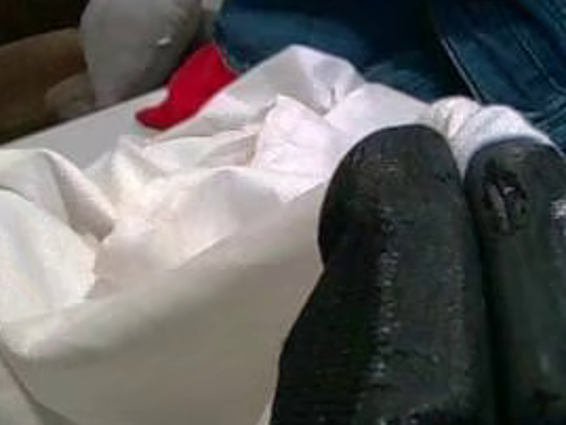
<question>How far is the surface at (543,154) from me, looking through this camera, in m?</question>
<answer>0.081 m</answer>
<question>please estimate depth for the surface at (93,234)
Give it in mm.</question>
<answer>320 mm</answer>
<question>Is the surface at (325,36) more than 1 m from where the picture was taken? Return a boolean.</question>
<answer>False</answer>
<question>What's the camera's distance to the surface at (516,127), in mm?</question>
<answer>93 mm</answer>
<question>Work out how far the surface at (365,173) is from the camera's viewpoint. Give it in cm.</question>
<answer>8.2 cm</answer>
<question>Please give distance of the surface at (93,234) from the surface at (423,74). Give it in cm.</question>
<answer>16.9 cm</answer>
